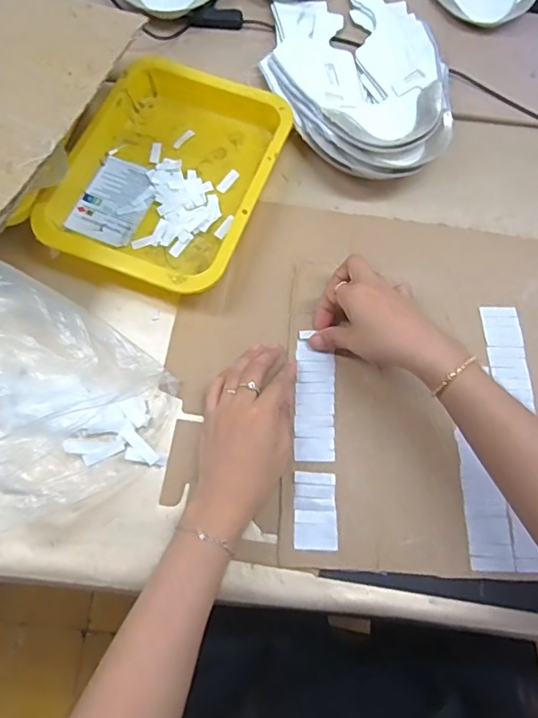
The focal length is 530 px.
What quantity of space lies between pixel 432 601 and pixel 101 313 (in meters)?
0.389

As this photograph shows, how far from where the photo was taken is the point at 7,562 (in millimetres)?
449

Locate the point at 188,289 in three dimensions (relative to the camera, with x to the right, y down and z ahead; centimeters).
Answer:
(-7.4, -6.5, 48.0)

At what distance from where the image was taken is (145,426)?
18.95 inches

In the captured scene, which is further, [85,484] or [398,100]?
[398,100]

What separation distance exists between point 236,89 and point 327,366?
32.5 centimetres

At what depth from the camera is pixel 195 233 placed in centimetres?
53.7

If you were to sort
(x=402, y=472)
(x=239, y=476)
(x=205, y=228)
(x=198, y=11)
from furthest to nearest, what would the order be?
(x=198, y=11) > (x=205, y=228) > (x=402, y=472) > (x=239, y=476)

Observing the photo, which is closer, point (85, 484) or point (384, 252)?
point (85, 484)

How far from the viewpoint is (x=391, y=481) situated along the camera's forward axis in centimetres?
47.3

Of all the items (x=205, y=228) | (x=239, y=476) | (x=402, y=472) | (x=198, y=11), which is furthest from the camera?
(x=198, y=11)

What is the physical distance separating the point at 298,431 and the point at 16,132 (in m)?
0.358

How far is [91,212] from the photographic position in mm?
543

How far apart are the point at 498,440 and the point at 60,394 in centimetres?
36.9

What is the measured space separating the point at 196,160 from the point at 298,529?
39.1cm

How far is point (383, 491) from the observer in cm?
47.1

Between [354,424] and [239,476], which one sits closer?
[239,476]

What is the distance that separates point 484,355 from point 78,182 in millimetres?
454

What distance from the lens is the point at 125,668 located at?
0.365 metres

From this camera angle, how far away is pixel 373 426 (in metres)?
0.483

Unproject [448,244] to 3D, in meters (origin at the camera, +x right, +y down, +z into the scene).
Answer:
(0.191, -0.123, 0.550)

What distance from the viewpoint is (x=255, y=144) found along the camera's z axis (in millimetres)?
573

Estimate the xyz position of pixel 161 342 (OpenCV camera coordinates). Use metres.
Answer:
(-0.105, -0.017, 0.512)
